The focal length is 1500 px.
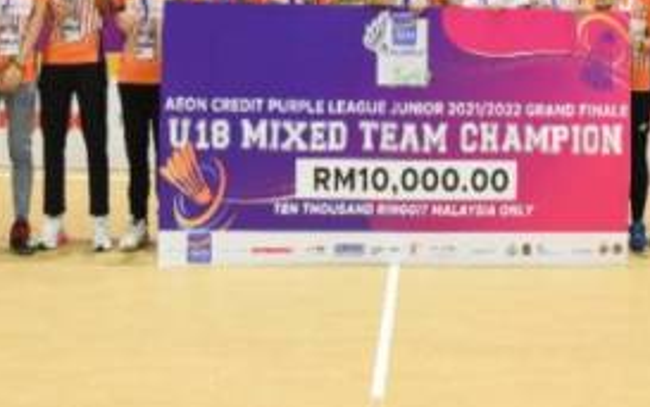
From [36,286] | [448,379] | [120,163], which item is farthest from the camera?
[120,163]

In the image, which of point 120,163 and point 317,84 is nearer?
point 317,84

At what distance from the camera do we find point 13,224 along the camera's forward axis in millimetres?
8010

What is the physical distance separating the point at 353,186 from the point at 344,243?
0.27 meters

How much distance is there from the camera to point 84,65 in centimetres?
756

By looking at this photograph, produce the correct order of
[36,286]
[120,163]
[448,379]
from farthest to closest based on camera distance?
[120,163] > [36,286] > [448,379]

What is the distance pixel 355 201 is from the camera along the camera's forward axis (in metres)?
7.05

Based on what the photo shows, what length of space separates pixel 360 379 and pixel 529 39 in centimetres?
250

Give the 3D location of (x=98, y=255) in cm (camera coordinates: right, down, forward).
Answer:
(-109, 25, 748)

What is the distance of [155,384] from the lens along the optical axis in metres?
5.06

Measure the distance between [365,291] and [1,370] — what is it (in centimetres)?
181

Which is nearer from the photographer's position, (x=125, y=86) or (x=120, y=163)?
(x=125, y=86)

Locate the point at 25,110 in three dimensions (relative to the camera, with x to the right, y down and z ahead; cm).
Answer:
(-146, -46, 750)

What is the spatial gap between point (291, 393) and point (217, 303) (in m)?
1.45

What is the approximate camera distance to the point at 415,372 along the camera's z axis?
5177mm

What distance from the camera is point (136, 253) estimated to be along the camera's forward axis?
24.7ft

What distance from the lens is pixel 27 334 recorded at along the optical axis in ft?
19.0

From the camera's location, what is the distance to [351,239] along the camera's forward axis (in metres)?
7.09

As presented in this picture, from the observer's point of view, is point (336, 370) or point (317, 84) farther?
point (317, 84)

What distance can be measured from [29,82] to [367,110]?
5.65 ft

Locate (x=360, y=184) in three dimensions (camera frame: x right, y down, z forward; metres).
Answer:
(0.17, -0.09, 7.04)

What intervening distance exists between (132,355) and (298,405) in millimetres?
907

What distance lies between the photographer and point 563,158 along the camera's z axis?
7.06 meters
